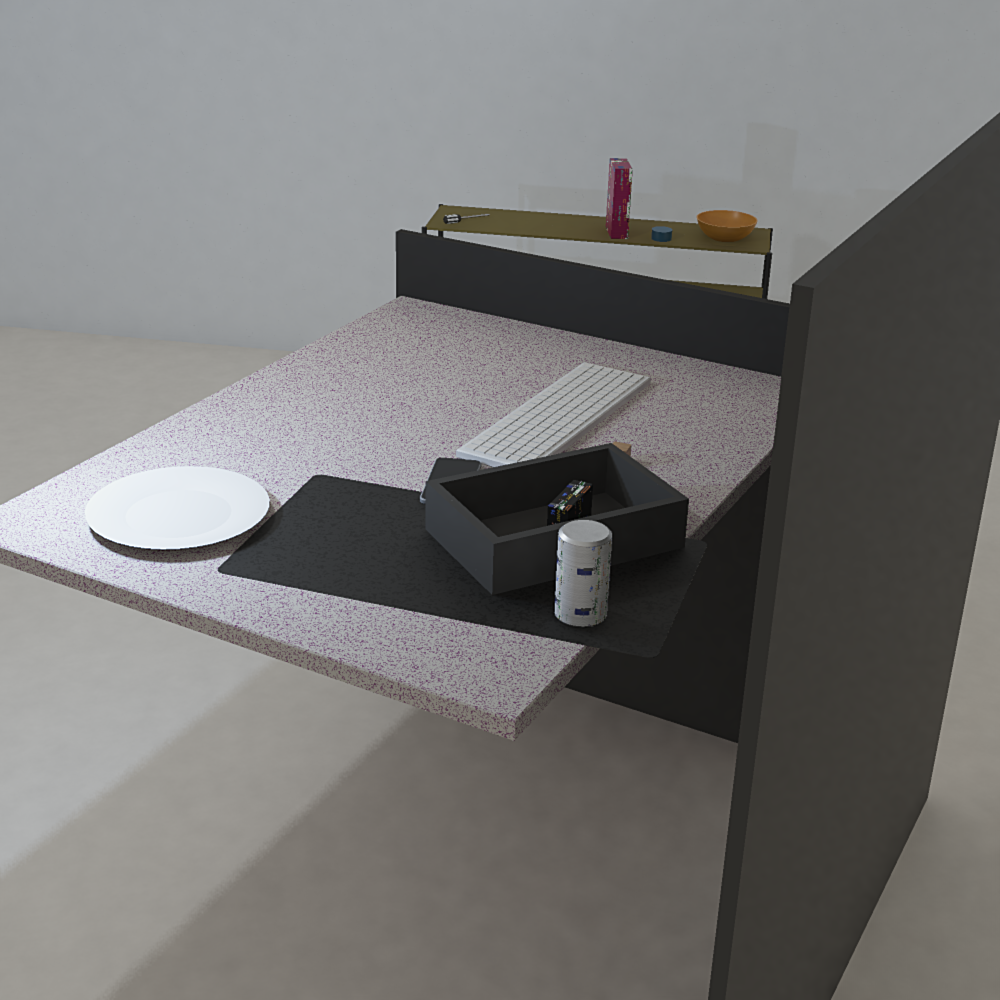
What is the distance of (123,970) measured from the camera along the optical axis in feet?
7.96

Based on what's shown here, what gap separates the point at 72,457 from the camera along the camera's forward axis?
410.6cm

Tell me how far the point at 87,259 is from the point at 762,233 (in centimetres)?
229.6

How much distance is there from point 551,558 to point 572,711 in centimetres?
117.4

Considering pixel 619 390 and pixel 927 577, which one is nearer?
pixel 927 577

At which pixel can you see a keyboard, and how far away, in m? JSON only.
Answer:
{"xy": [555, 416], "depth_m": 2.439}

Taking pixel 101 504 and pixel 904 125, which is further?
pixel 904 125

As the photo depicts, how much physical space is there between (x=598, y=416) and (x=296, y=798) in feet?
3.12

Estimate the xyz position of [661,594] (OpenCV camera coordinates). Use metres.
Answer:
(0.210, 0.123, 1.974)

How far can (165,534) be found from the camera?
2076mm

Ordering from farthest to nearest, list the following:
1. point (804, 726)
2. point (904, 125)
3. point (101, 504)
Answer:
1. point (904, 125)
2. point (101, 504)
3. point (804, 726)

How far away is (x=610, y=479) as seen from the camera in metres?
2.21

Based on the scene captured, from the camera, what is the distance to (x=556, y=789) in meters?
2.87

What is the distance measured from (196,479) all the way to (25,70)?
285.7cm

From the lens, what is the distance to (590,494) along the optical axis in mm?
2092

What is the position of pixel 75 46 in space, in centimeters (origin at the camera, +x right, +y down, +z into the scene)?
(-126.4, -135.1, 451.9)

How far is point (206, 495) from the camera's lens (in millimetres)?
2184

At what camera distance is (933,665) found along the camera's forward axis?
8.279 feet
